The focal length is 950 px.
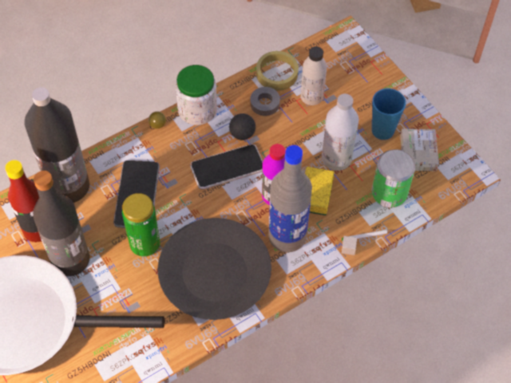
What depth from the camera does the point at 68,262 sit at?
70.98 inches

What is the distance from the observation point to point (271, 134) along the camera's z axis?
2.03 meters

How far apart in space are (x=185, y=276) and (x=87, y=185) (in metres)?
0.29

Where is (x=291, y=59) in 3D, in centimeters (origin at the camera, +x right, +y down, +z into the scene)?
(8.0, -29.2, 210.6)

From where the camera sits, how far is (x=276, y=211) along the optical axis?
5.801ft

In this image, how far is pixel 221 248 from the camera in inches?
74.18

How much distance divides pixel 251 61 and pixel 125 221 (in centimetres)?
140.6

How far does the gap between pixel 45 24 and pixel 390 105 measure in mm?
1553

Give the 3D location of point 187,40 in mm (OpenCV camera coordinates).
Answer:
(-223, -494, 3120)

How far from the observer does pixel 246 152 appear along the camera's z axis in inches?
78.65

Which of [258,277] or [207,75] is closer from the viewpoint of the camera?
[258,277]

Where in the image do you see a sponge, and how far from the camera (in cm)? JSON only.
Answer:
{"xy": [319, 189], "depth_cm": 192.2}

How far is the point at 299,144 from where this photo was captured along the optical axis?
2.02m

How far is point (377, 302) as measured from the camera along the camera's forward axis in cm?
264.1

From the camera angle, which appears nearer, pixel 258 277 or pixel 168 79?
pixel 258 277

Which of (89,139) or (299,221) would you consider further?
(89,139)

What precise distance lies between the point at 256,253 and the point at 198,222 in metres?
0.13

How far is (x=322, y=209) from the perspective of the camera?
1909 mm
